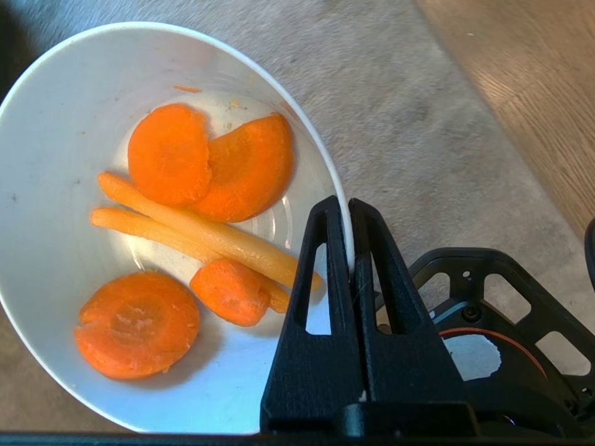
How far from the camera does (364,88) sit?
0.715 metres

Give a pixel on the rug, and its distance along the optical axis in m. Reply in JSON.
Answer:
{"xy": [398, 105], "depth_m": 0.714}

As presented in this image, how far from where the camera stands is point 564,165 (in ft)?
2.291

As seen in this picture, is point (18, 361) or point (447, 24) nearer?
point (447, 24)

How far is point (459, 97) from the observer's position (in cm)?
69.9

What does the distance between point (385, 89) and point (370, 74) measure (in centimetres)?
3.8

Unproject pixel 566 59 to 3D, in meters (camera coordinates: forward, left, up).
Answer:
(0.667, -0.468, 0.284)

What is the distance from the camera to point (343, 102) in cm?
72.5

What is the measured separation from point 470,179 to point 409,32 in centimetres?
28.5

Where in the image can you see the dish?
[101,235]

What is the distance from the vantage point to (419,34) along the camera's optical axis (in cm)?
68.8

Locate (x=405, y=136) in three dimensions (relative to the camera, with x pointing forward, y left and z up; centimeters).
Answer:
(72.2, -19.8, 15.8)

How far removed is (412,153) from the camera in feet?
2.380

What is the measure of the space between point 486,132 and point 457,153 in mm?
61

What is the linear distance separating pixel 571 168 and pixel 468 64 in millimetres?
267

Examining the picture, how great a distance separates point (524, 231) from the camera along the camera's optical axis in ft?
2.378

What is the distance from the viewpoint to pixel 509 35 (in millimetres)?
672

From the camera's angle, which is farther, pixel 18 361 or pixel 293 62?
pixel 18 361
